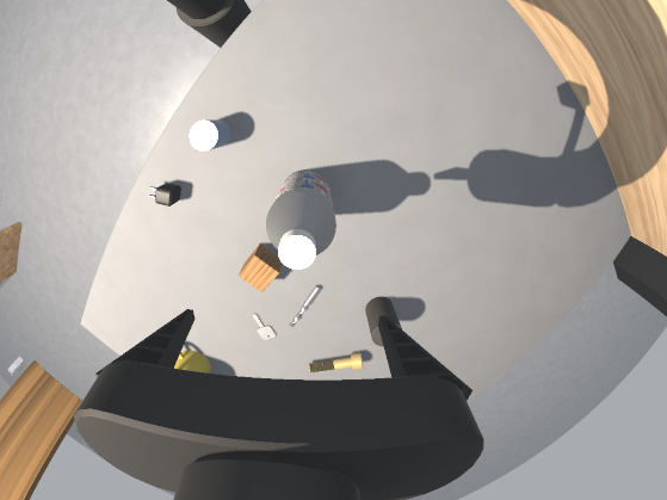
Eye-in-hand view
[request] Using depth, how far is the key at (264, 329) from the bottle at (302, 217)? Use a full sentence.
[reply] The Euclidean distance from the key at (264, 329) to the bottle at (302, 217) measures 32.1 cm.
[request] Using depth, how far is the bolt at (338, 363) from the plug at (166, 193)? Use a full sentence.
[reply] The Euclidean distance from the bolt at (338, 363) to the plug at (166, 193) measures 40.9 cm.
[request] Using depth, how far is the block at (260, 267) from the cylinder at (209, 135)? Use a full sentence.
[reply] The Euclidean distance from the block at (260, 267) to the cylinder at (209, 135) measures 19.4 cm.
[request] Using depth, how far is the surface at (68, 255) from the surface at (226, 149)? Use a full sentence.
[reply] The Euclidean distance from the surface at (68, 255) to the surface at (226, 149) measures 168.4 cm.
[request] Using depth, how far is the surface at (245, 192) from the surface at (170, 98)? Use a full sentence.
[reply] The Euclidean distance from the surface at (245, 192) to the surface at (170, 98) measures 99.2 cm.
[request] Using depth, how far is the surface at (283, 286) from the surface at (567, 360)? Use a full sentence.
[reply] The Euclidean distance from the surface at (283, 286) to the surface at (567, 360) measures 264.9 cm.
